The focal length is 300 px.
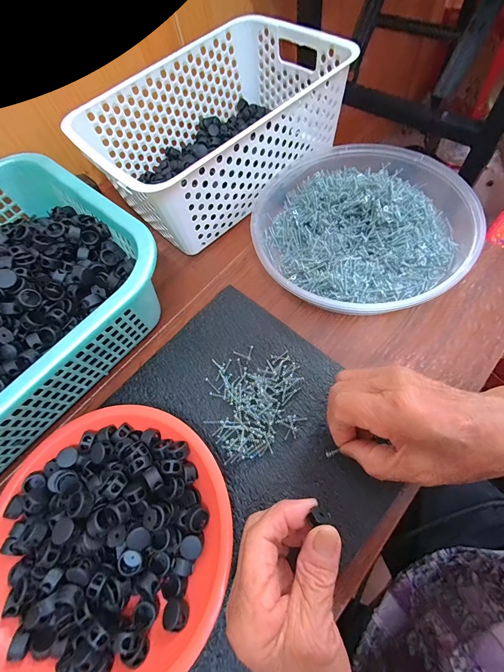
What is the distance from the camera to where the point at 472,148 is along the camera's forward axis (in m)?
0.465

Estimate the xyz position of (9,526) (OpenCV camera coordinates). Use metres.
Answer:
(-0.195, 0.153, 0.244)

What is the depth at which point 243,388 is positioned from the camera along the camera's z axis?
0.939ft

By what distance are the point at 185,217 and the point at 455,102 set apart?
44.9 cm

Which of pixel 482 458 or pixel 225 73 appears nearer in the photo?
pixel 482 458

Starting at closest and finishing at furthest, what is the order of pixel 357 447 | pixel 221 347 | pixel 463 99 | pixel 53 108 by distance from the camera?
pixel 357 447 → pixel 221 347 → pixel 53 108 → pixel 463 99

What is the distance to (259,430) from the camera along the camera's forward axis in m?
0.268

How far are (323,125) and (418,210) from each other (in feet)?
0.528

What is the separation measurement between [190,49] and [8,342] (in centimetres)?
42.7

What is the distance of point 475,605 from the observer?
0.245 m

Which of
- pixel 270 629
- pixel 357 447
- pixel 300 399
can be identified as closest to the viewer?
pixel 270 629

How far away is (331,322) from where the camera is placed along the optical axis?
1.063 ft

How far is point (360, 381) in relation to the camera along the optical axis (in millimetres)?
220

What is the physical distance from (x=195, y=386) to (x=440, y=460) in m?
0.208

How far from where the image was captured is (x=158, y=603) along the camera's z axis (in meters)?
0.223

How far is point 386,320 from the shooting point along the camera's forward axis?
0.315m

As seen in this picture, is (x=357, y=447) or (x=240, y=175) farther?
(x=240, y=175)

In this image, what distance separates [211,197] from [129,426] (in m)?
0.249

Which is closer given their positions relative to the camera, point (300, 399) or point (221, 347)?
point (300, 399)

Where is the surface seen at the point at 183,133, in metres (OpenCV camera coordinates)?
(-0.102, -0.302, 0.452)

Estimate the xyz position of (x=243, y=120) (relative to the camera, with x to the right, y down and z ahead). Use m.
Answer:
(-0.013, -0.335, 0.471)

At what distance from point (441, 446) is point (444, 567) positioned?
0.673ft

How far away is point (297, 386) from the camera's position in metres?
0.285
